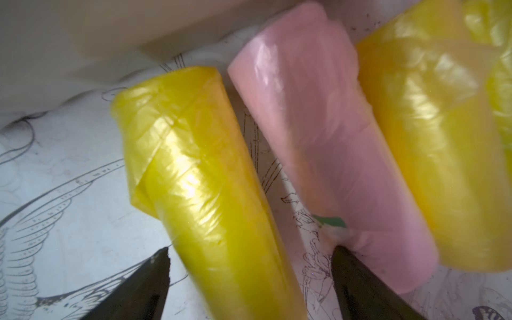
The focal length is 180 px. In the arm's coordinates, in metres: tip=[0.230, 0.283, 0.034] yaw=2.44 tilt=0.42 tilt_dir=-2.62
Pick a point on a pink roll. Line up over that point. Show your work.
Pink roll: pixel (294, 70)
Where the gripper would land: (252, 260)
Offset right in the image ~ 0.012 m
Offset up in the image ~ 0.083 m
Image right, in the arm's axes = (cos(yaw), sin(yaw)) = (cos(2.44), sin(2.44)) = (-0.764, 0.645)
Image up, in the arm's axes = (-sin(yaw), cos(yaw)) = (-0.645, -0.764)
Move = offset right * image right + offset up * image up = 0.012 * (-0.764, 0.645) + 0.083 * (-0.645, -0.764) = (-0.063, -0.056) m
Target = tip + move = (0.230, 0.283) + (-0.063, -0.056) = (0.167, 0.227) m
Distance to move = sqrt((-0.063)**2 + (-0.056)**2) = 0.084 m
Lined up already (within 0.02 m)? 0.084 >= 0.02, so no
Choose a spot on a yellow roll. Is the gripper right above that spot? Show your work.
Yellow roll: pixel (194, 183)
Where the gripper would land: (252, 260)
Offset right in the image ~ -0.026 m
Offset up in the image ~ 0.043 m
Image right, in the arm's axes = (cos(yaw), sin(yaw)) = (cos(2.44), sin(2.44)) = (-0.764, 0.645)
Image up, in the arm's axes = (-sin(yaw), cos(yaw)) = (-0.645, -0.764)
Move = offset right * image right + offset up * image up = -0.026 * (-0.764, 0.645) + 0.043 * (-0.645, -0.764) = (-0.008, -0.050) m
Target = tip + move = (0.230, 0.283) + (-0.008, -0.050) = (0.222, 0.233) m
Distance to move = sqrt((-0.008)**2 + (-0.050)**2) = 0.051 m
Lined up (within 0.02 m)? 0.051 >= 0.02, so no
